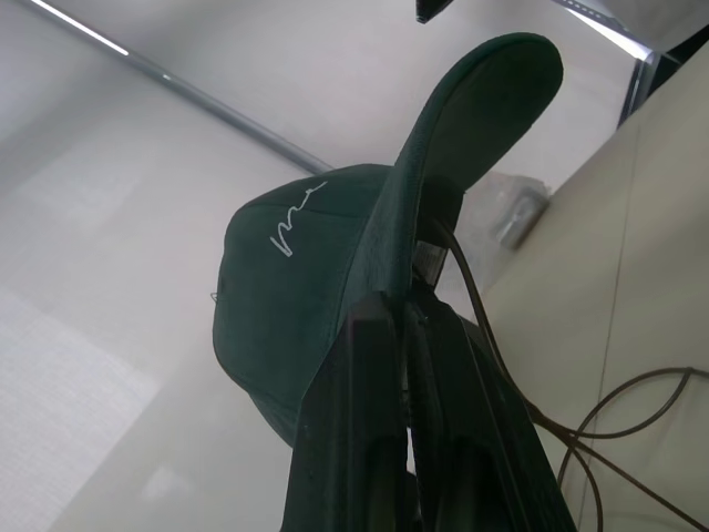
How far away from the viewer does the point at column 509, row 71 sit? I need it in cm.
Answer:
11.4 cm
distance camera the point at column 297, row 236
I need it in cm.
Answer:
18.4 cm
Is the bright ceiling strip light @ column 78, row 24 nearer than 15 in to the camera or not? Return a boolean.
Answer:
False
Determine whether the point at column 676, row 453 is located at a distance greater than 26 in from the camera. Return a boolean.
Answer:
False
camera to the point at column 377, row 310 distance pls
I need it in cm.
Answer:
8.3 cm
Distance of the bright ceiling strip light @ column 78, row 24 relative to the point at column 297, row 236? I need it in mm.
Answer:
1015 mm
